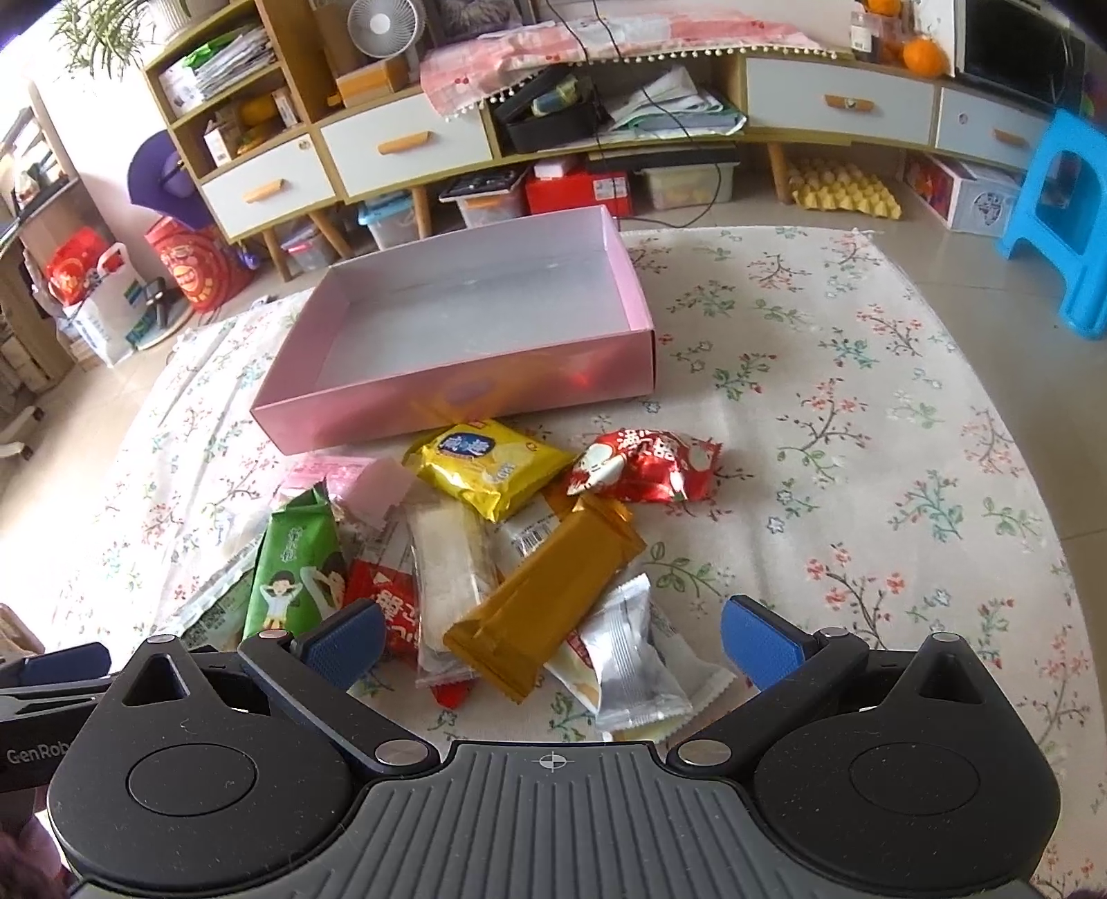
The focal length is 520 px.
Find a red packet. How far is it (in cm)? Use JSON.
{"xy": [647, 467], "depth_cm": 25.4}
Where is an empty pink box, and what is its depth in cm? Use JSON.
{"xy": [456, 394], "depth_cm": 28.8}
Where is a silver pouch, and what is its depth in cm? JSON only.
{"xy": [629, 664], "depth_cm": 19.1}
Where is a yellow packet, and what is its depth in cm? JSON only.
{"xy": [488, 463], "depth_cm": 26.8}
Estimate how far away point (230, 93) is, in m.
0.740
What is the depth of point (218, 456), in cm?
35.6
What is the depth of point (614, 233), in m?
0.346
